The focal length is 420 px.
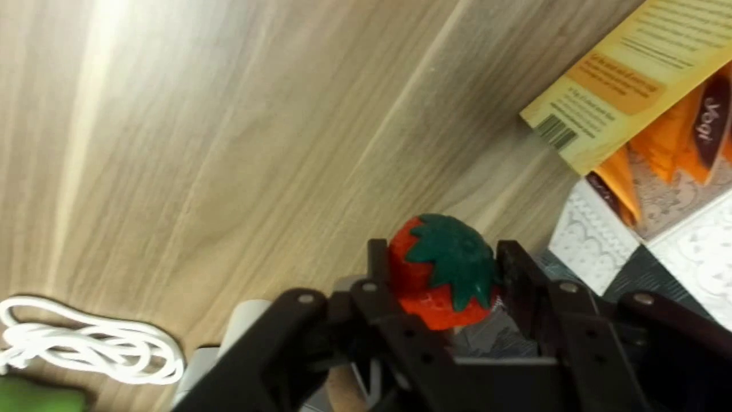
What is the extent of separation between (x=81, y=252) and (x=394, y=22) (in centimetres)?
27.2

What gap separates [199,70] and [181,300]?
193mm

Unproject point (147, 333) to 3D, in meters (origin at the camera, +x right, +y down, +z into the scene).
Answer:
(-0.184, 0.104, 0.349)

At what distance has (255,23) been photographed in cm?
22.8

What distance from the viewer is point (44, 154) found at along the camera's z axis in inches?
10.31

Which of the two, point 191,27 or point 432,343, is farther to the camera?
point 191,27

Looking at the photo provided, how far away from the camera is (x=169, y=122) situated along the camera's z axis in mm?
256

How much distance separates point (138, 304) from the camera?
0.341 m

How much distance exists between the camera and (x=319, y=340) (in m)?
0.113

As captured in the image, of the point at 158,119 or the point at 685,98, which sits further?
the point at 158,119

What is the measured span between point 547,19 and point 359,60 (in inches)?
4.30

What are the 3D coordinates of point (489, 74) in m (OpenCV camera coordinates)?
(0.074, -0.081, 0.254)

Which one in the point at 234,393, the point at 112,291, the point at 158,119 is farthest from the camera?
the point at 112,291

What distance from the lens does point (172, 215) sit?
0.965 ft

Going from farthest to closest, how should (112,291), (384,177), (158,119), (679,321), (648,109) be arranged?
(112,291) > (384,177) > (158,119) > (648,109) > (679,321)

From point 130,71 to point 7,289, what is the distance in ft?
0.709

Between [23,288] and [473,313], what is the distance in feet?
1.137

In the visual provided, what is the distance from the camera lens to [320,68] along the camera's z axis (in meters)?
0.244

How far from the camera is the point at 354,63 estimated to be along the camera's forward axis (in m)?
0.244

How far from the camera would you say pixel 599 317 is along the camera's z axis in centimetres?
10.3

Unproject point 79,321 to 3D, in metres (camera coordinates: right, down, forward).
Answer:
(-0.234, 0.092, 0.340)

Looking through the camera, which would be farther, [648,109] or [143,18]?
[143,18]

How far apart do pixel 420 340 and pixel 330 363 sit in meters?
0.036
